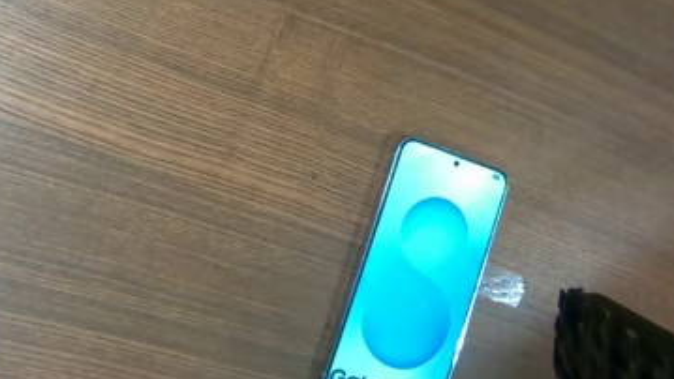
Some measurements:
How much more must the gripper move forward for its fingers to be level with the phone?
Answer: 17.3 centimeters
to reach the phone do the jaws go right? (yes/no)
Answer: Yes
What's the vertical misalignment between the gripper heading and the phone, seen in the wrist cam?
Answer: 17.7 centimeters down
